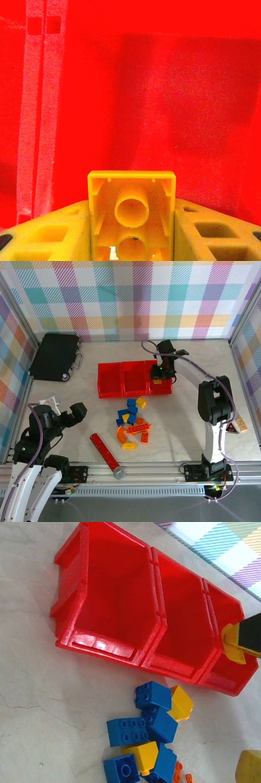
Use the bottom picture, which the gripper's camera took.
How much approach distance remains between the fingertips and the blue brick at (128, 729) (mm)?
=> roughly 200 mm
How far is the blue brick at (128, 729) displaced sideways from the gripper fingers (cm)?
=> right 4.1 cm
